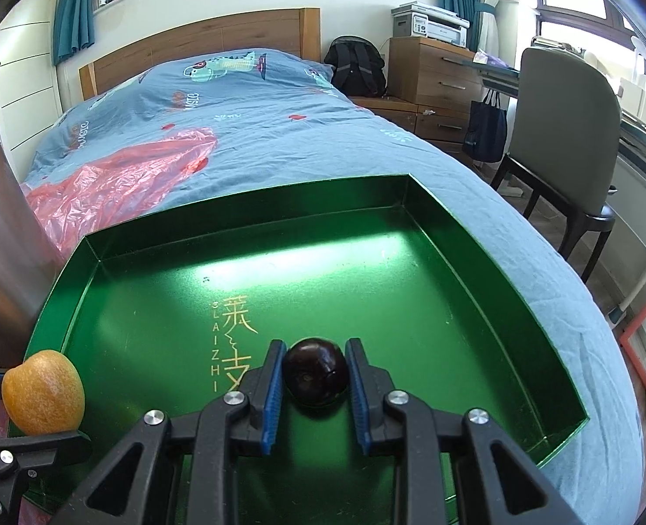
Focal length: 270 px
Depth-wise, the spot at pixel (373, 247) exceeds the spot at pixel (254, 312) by 40 mm.
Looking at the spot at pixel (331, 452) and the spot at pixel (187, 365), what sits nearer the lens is the spot at pixel (331, 452).
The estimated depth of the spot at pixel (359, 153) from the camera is 336 mm.
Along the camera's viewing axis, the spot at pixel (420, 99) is 1230 mm out.
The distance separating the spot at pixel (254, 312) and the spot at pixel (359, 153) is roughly 269 mm.
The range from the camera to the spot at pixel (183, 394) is 112 mm.
